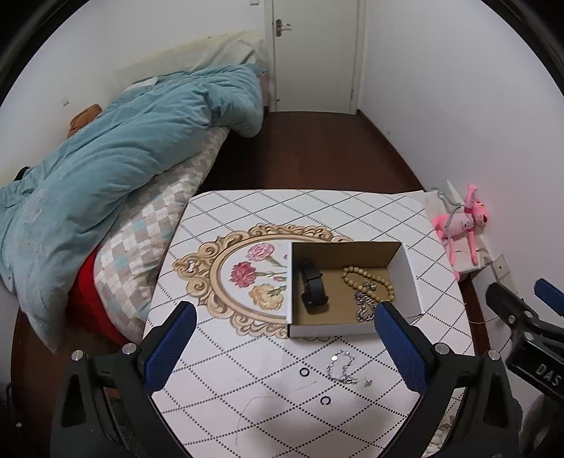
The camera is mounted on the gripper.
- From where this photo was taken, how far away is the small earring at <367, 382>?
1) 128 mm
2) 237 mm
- 2
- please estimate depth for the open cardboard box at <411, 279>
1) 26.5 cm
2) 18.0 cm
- 1
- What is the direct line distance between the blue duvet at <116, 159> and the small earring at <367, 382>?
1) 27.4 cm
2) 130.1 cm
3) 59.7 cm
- 3
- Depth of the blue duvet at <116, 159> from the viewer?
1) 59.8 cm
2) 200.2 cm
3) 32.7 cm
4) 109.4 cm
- 3
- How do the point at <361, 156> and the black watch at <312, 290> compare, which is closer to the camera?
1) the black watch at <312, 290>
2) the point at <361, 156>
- 1
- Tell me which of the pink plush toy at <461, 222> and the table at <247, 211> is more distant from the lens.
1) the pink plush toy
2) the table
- 1
